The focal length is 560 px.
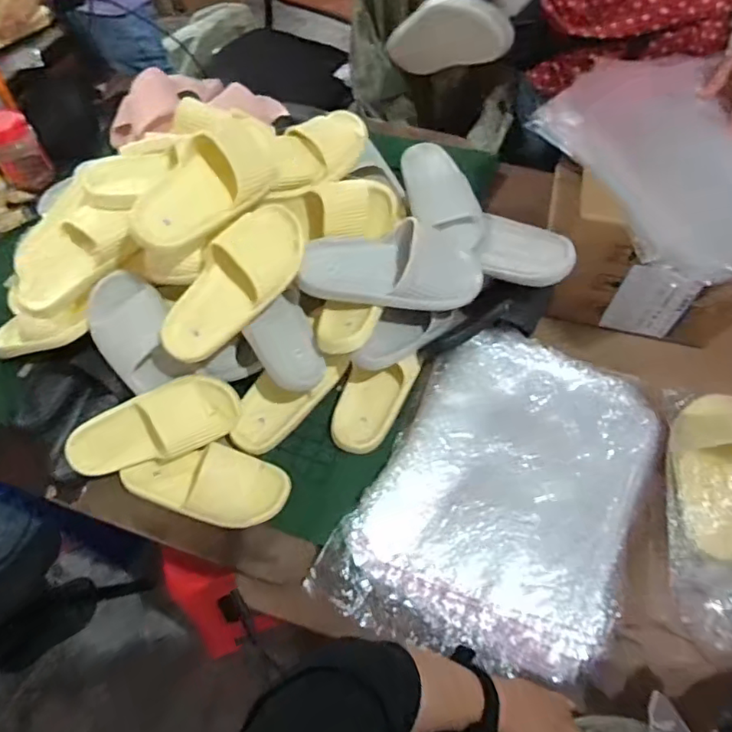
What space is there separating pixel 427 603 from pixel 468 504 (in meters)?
0.14

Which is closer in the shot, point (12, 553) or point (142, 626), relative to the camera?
point (12, 553)

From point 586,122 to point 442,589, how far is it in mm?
701

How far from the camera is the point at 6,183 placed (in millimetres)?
1072

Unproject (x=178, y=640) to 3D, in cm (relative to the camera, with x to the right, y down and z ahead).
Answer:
(-40.3, 59.0, 120.8)

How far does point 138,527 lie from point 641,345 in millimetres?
817

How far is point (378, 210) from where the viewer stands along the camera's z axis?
0.84 metres

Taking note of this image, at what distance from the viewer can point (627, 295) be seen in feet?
2.88

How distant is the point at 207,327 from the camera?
0.74 m

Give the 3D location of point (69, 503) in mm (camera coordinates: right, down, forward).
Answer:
(-414, 192, 784)

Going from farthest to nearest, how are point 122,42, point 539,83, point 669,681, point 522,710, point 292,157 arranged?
point 122,42
point 539,83
point 292,157
point 669,681
point 522,710

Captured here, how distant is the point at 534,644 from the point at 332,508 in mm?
306

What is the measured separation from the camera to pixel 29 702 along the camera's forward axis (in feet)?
3.59

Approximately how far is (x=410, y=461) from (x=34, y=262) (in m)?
0.65

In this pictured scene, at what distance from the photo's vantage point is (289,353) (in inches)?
31.44

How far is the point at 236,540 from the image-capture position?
76.4 cm

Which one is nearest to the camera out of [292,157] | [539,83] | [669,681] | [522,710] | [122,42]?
[522,710]

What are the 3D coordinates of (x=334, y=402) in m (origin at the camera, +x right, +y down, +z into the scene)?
(-0.049, 0.056, 0.865)

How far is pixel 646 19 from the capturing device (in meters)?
0.94

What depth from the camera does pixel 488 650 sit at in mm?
693

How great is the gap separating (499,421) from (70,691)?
1.01 meters

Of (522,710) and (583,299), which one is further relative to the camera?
(583,299)

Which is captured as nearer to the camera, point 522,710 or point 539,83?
point 522,710
